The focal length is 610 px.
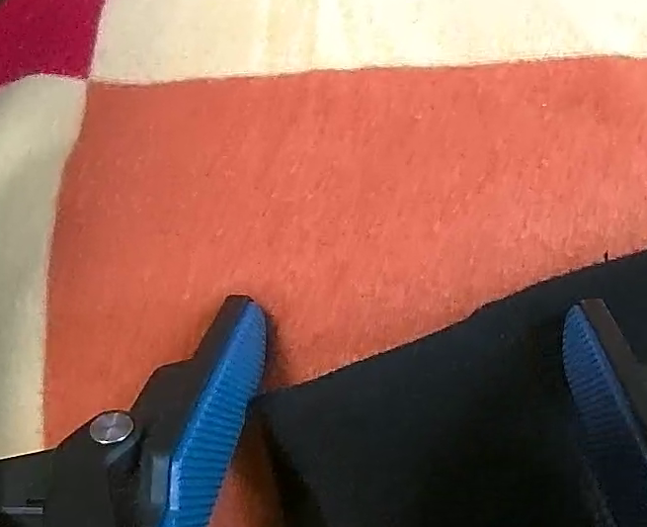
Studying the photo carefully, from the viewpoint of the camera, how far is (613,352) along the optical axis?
0.302 feet

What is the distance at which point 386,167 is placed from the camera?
14.0cm

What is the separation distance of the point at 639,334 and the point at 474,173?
5.4 centimetres

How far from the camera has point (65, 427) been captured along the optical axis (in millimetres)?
122

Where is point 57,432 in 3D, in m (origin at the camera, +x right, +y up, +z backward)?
(-0.059, -0.038, -0.121)

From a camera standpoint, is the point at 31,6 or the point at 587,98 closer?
the point at 587,98

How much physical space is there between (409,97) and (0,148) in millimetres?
109

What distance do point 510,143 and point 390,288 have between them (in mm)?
47

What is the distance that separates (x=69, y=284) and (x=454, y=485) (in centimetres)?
9.3

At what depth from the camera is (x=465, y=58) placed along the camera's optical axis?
149 mm

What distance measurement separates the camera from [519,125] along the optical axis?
141mm

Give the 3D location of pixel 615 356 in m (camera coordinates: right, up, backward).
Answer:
(0.047, -0.017, -0.091)

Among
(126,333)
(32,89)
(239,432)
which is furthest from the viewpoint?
(32,89)

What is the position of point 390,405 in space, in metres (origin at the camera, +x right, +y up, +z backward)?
(0.012, -0.028, -0.114)

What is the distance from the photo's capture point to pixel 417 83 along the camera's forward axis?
14.8 centimetres

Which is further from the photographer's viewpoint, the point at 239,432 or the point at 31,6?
the point at 31,6

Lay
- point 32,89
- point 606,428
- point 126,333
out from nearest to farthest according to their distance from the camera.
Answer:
1. point 606,428
2. point 126,333
3. point 32,89

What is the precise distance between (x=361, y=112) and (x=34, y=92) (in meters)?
0.09

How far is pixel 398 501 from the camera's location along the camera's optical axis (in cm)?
10.8

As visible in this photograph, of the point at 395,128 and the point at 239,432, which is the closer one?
the point at 239,432

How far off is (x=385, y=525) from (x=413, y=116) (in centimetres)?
9.4

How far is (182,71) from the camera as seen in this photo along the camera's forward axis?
154 millimetres

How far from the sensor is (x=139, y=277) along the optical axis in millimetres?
133
